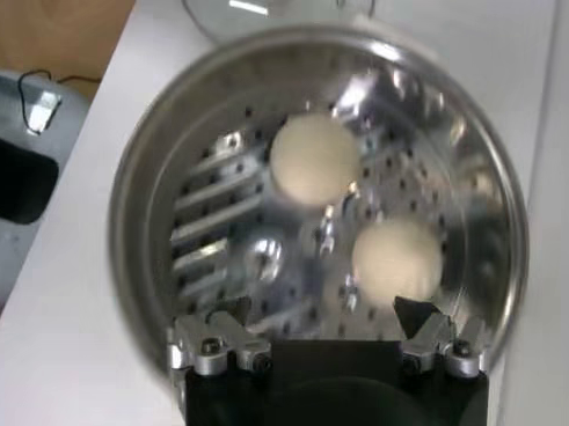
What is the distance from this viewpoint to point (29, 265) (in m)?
0.44

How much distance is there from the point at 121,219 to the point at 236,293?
11.1 centimetres

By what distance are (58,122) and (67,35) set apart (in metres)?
0.48

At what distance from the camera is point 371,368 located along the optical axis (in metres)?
0.15

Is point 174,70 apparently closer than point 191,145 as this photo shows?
No

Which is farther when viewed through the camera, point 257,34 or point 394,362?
point 257,34

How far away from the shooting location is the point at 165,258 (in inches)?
12.33

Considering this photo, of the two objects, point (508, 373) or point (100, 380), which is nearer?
point (100, 380)

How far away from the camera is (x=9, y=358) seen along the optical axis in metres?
0.42

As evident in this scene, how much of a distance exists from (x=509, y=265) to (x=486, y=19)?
1.542 feet

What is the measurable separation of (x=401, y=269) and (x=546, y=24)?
0.55 meters

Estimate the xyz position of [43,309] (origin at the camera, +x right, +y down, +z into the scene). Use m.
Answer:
(-0.269, 0.108, 0.436)

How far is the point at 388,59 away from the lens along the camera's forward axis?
29.8 centimetres

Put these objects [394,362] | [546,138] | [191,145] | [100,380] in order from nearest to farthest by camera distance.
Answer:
[394,362] < [191,145] < [100,380] < [546,138]

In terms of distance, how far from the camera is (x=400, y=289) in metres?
0.29

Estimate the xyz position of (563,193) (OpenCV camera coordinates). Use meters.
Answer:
(0.402, -0.027, 0.520)

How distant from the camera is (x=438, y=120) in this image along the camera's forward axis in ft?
1.04

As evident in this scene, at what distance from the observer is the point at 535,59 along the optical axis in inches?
22.14

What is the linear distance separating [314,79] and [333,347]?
0.836 feet

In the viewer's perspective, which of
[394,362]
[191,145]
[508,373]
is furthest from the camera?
[508,373]

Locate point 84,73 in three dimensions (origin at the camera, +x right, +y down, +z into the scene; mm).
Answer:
(-651, -454, 1267)

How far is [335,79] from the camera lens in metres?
0.34

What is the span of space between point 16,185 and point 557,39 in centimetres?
110.9
